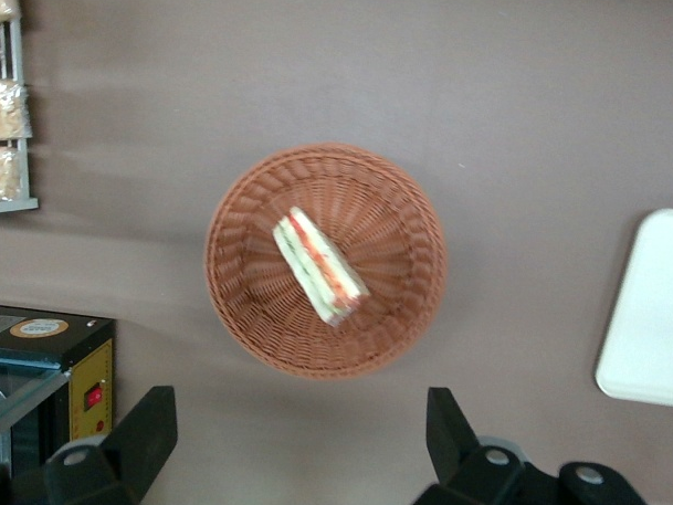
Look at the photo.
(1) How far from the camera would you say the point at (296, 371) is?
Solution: about 54.6 cm
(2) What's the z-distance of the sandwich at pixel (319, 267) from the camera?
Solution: about 47.7 cm
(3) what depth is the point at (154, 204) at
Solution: about 56.3 cm
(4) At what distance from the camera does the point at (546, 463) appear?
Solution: about 62.7 cm
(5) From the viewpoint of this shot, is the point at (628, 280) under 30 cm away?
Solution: nope
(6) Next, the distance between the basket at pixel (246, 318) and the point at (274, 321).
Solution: about 4.0 cm
